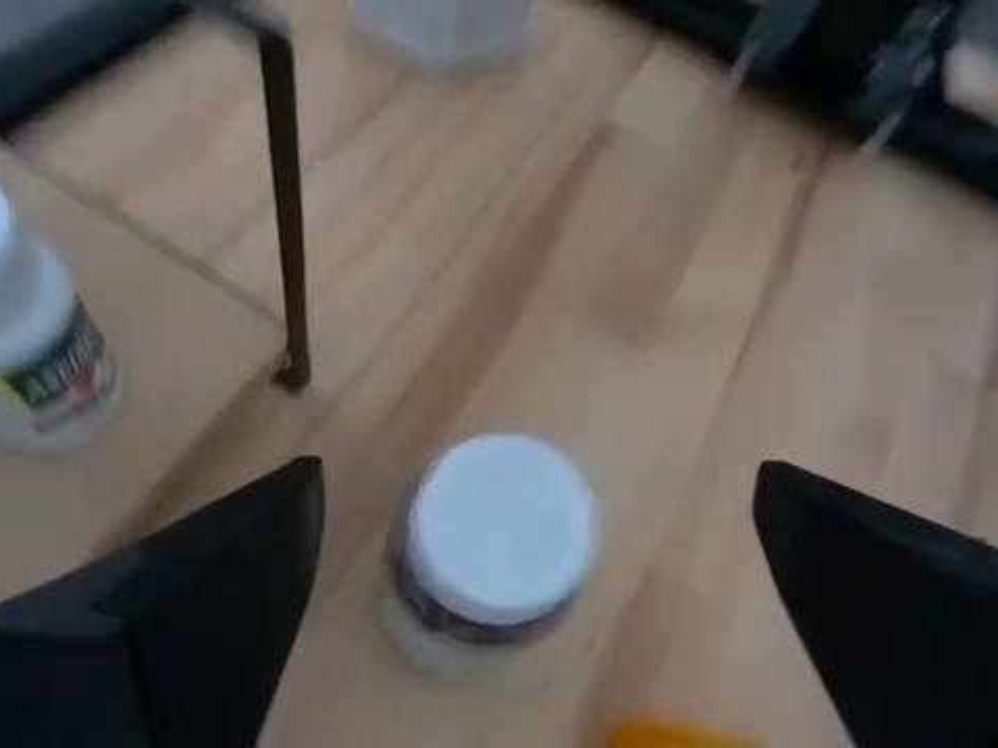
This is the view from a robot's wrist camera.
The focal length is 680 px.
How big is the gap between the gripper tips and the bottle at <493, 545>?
Around 74 millimeters

